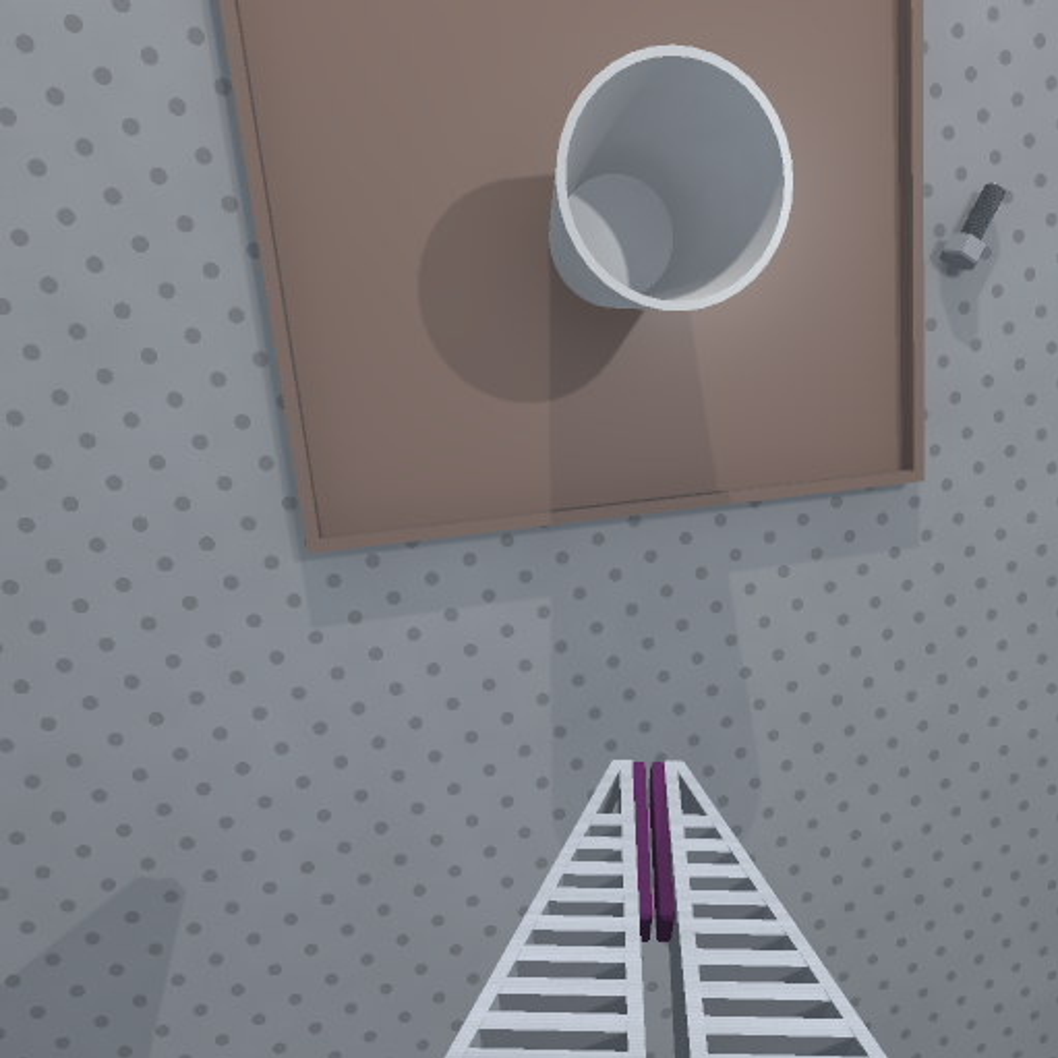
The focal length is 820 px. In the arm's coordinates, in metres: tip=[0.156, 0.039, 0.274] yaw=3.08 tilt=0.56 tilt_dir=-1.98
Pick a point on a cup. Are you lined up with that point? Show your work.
Cup: pixel (669, 183)
Going straight down, the gripper lands at: (501, 556)
Error right in the image ≈ 0.066 m
Error up in the image ≈ 0.152 m
Image right, in the arm's axes = (cos(yaw), sin(yaw)) = (cos(3.08), sin(3.08)) = (-0.998, 0.062)
Image up, in the arm's axes = (-sin(yaw), cos(yaw)) = (-0.062, -0.998)
Move = error right × image right + error up × image up = 0.066 × (-0.998, 0.062) + 0.152 × (-0.062, -0.998) = (-0.075, -0.148) m
Target = tip + move = (0.156, 0.039) + (-0.075, -0.148) = (0.081, -0.109) m
Length of the move = √((-0.075)² + (-0.148)²) = 0.166 m
Lined up (within 0.02 m)? 0.166 ≥ 0.02, so no
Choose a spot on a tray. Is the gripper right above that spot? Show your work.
Tray: pixel (479, 313)
Going straight down, the gripper lands at: (501, 556)
Error right in the image ≈ -0.009 m
Error up in the image ≈ 0.102 m
Image right, in the arm's axes = (cos(yaw), sin(yaw)) = (cos(3.08), sin(3.08)) = (-0.998, 0.062)
Image up, in the arm's axes = (-sin(yaw), cos(yaw)) = (-0.062, -0.998)
Move = error right × image right + error up × image up = -0.009 × (-0.998, 0.062) + 0.102 × (-0.062, -0.998) = (0.003, -0.102) m
Target = tip + move = (0.156, 0.039) + (0.003, -0.102) = (0.159, -0.063) m
Length of the move = √(0.003² + (-0.102)²) = 0.102 m
Lined up (within 0.02 m)? 0.102 ≥ 0.02, so no
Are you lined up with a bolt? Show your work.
Bolt: pixel (974, 230)
Going straight down, the gripper lands at: (501, 556)
Error right in the image ≈ 0.209 m
Error up in the image ≈ 0.145 m
Image right, in the arm's axes = (cos(yaw), sin(yaw)) = (cos(3.08), sin(3.08)) = (-0.998, 0.062)
Image up, in the arm's axes = (-sin(yaw), cos(yaw)) = (-0.062, -0.998)
Move = error right × image right + error up × image up = 0.209 × (-0.998, 0.062) + 0.145 × (-0.062, -0.998) = (-0.218, -0.132) m
Target = tip + move = (0.156, 0.039) + (-0.218, -0.132) = (-0.062, -0.093) m
Length of the move = √((-0.218)² + (-0.132)²) = 0.255 m
Lined up (within 0.02 m)? 0.255 ≥ 0.02, so no
